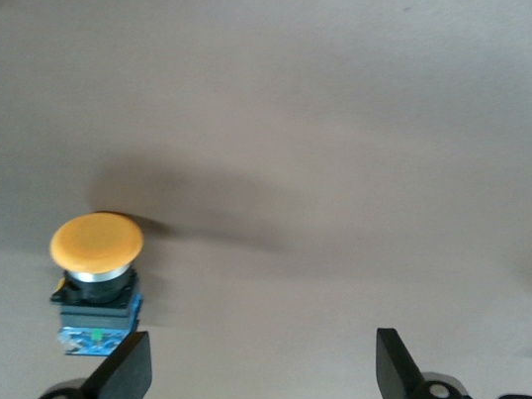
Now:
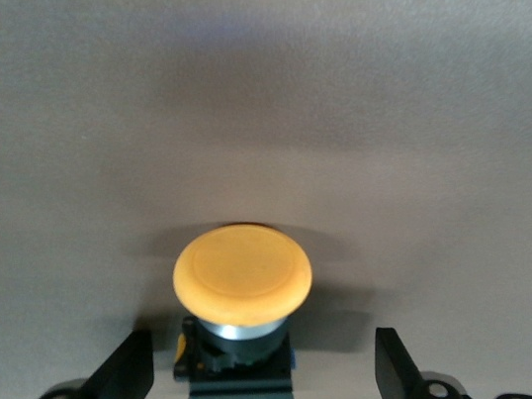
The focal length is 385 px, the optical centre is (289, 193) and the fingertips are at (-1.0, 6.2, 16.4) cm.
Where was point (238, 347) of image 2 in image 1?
[89, 286]
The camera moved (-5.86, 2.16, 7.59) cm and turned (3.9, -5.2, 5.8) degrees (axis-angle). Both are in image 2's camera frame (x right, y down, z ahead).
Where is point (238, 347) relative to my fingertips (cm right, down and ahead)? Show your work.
Match in image 1: (89, 286)
Lens distortion: small
Corrected for the turn = (89, 286) rotated by (-3.9, 5.2, -5.8) degrees = (139, 328)
Shift in x = 139 - 238 = -99 px
Pixels from centre = 139 - 289 = -150 px
Depth = (focal length × move right - pixels from centre × move ahead) / shift = (385 × (-5.86) - (-150) × 7.59) / (-99) = (-2256.1 - (-1138.5)) / (-99) = -1117.6 / (-99) = 11.3 cm
Right of the camera = (x - centre x) × depth / focal length = (238 - 289) × 11.3 / 385 = -1.5 cm
Down from the camera = (y - centre y) × depth / focal length = (347 - 193) × 11.3 / 385 = 4.5 cm
Offset = (right, down, depth) - fingertips = (-1.5, 4.5, 11.3) - (-1.0, 6.2, 16.4) = (-0.5, -1.7, -5.1) cm
Between the fingers? no
